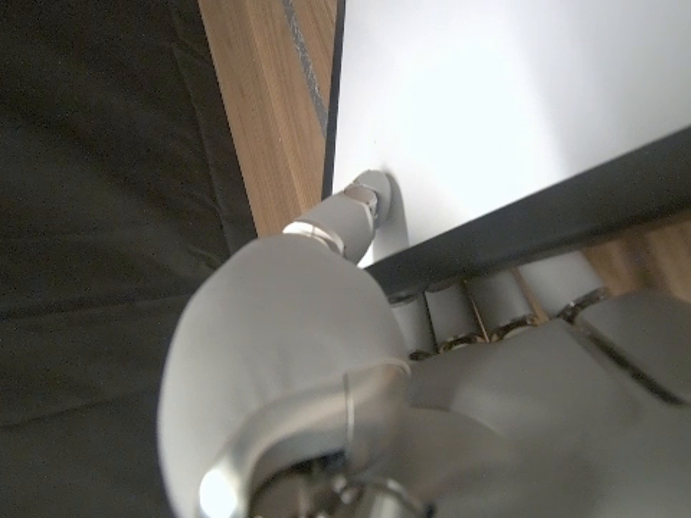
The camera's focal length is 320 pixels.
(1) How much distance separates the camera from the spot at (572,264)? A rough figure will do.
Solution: 0.08 m
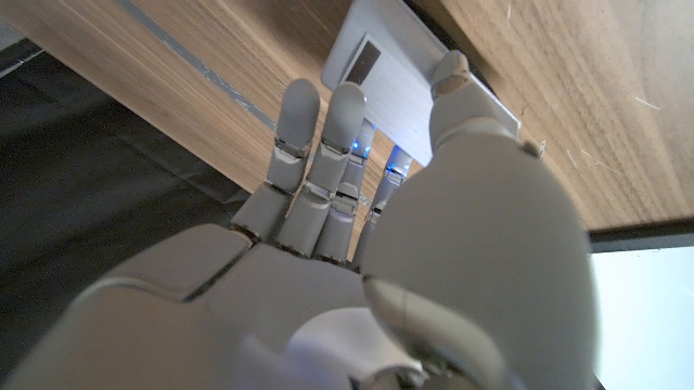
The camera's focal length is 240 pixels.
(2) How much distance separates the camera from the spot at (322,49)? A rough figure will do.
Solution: 0.18 m
